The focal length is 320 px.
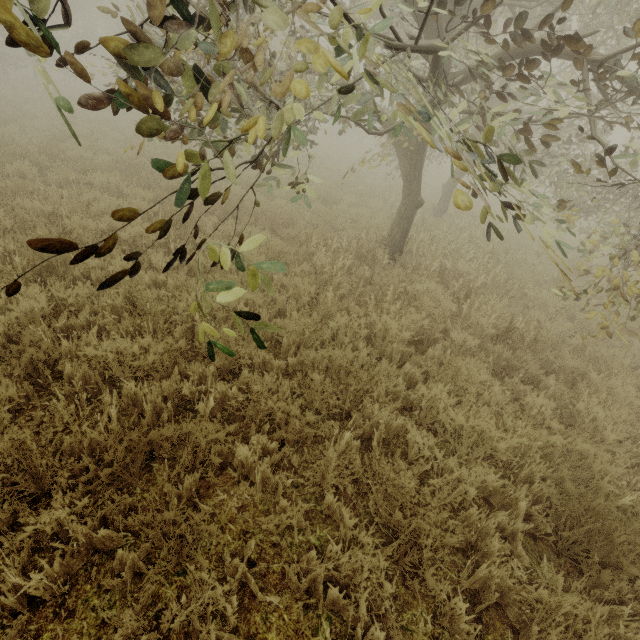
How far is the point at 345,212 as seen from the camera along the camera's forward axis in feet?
32.7

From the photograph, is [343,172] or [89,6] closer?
[343,172]

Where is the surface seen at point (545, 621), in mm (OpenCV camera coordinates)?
(1555, 2079, 2207)

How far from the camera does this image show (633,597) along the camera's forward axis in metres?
2.71

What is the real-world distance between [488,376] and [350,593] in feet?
9.93

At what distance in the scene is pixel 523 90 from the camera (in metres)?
3.57

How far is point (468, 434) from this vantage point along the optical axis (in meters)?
3.21

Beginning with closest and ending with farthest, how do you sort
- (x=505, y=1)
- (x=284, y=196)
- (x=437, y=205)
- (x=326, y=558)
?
(x=326, y=558), (x=505, y=1), (x=284, y=196), (x=437, y=205)

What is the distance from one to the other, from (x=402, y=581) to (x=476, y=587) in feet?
1.97

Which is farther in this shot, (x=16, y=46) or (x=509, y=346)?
(x=509, y=346)

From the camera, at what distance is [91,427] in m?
2.93

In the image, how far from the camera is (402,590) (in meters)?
2.45

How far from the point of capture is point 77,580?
215cm

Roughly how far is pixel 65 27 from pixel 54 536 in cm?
318

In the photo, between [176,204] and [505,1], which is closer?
[176,204]

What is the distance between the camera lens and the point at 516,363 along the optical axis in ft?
16.0

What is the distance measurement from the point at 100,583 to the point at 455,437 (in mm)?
3487

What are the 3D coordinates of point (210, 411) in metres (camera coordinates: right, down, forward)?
(-1.14, 0.95, 3.33)

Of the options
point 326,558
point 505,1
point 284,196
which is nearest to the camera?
point 326,558

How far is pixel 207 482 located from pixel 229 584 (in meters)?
0.89

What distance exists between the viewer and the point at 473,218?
1149 cm

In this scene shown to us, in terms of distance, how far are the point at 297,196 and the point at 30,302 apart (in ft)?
10.7

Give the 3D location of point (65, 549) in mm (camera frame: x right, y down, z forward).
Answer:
(-1634, 1474, 2055)
